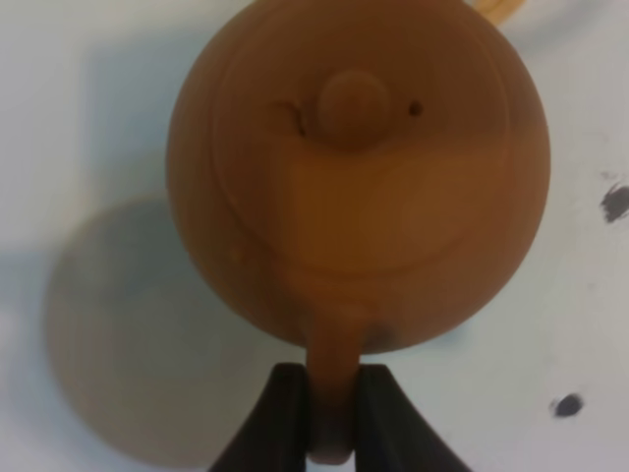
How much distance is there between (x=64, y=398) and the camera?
0.875ft

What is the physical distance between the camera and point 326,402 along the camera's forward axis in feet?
0.347

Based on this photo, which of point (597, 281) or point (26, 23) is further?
point (26, 23)

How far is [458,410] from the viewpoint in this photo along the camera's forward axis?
22.2 cm

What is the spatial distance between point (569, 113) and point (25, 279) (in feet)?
0.751

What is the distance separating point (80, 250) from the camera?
25.4cm

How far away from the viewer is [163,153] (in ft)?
0.789

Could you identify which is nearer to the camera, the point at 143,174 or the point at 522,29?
the point at 522,29

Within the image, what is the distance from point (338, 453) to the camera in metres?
0.108

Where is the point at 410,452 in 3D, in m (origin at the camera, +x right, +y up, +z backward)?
(0.012, -0.028, -0.077)

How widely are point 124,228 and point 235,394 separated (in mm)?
81

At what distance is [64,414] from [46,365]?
0.076ft

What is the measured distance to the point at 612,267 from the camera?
20.2 centimetres

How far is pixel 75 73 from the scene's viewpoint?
9.72 inches

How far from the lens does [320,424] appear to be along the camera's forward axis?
0.350ft

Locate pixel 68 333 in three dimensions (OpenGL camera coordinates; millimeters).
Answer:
(-106, -43, -259)

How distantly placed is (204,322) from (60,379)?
0.079 metres

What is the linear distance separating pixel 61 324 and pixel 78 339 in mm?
10

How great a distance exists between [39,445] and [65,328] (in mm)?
60

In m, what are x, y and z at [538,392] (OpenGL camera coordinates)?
(0.079, -0.056, -0.214)

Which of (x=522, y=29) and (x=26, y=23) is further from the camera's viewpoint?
(x=26, y=23)
